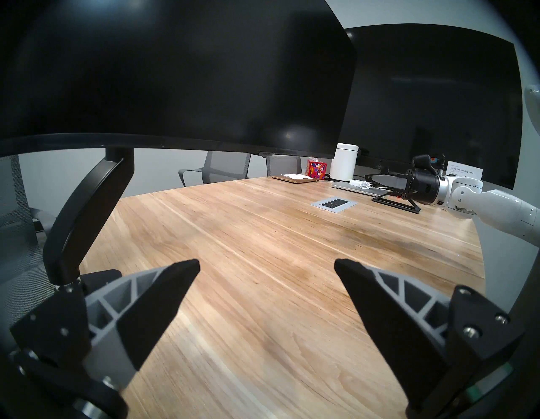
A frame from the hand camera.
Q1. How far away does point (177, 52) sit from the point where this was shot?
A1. Depth: 20.5 centimetres.

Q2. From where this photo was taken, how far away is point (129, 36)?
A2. About 15.9 centimetres.

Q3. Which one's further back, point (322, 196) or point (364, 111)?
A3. It's point (364, 111).

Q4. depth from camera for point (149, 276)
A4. The camera is 8.0 centimetres from point (149, 276).

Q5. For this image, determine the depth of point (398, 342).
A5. Close to 6.1 centimetres.

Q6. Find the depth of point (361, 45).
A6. That's 130.0 centimetres.

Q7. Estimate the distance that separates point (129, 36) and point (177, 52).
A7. It comes to 5.8 centimetres.

